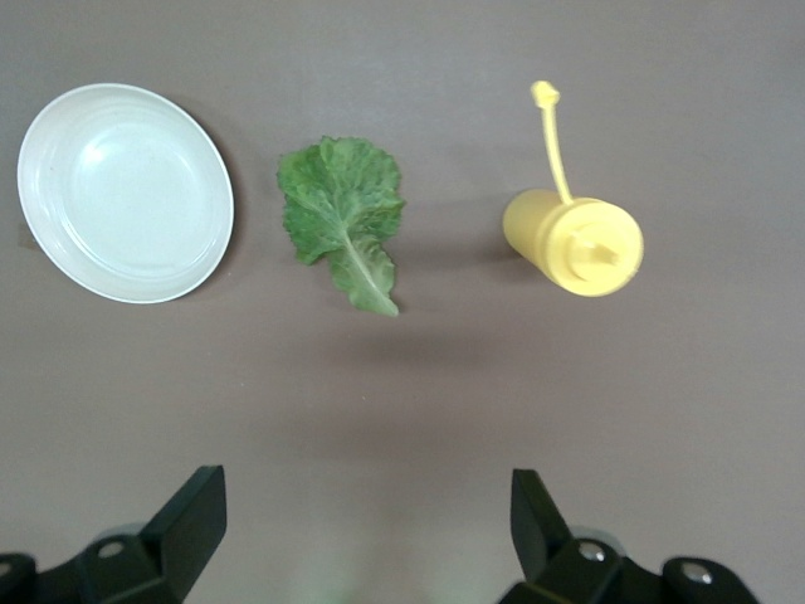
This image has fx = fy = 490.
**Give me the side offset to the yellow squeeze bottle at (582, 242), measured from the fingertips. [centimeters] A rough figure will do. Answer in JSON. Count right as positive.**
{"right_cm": 12}

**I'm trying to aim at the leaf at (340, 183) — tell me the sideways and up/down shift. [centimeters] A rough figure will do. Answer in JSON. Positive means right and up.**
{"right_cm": -5, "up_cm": 14}

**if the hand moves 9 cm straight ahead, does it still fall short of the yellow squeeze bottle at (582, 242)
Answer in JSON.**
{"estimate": true}

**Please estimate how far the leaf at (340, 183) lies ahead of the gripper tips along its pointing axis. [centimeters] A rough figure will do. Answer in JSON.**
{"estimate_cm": 31}

